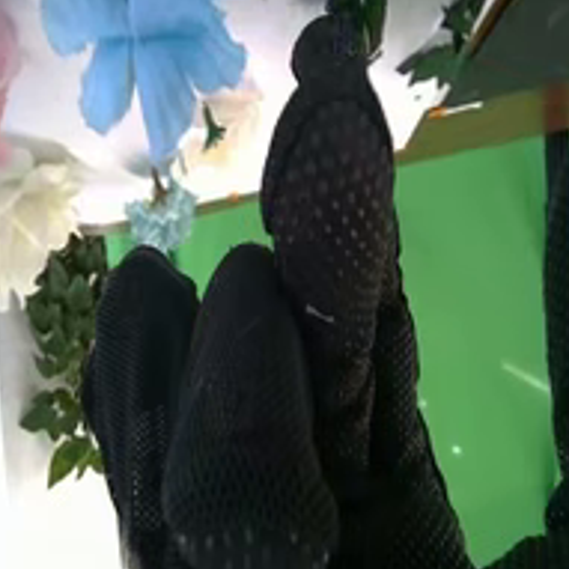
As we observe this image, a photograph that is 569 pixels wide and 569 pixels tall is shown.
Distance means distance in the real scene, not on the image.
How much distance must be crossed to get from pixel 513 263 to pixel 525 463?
382 millimetres

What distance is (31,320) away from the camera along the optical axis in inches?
102.50

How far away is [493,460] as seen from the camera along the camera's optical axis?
1123 mm

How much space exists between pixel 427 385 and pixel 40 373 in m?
2.85

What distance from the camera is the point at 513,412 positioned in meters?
1.10

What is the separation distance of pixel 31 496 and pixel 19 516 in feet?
0.33

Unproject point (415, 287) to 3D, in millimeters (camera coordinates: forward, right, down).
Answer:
(1126, 441, 6)

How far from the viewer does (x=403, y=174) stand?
111.6 cm

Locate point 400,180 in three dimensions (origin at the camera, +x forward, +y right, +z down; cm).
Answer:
(111.8, 38.8, -19.6)

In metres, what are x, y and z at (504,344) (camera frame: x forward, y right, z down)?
(1.099, 0.732, 0.111)

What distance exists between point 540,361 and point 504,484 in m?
0.26

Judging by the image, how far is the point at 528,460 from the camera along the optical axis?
110.4 cm

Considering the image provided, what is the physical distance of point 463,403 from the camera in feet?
3.69

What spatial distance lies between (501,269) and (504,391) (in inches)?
9.11

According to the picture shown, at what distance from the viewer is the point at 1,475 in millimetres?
2454

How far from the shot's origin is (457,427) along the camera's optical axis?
1.13 m

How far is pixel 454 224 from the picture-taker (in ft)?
3.62

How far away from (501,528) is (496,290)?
46.4cm
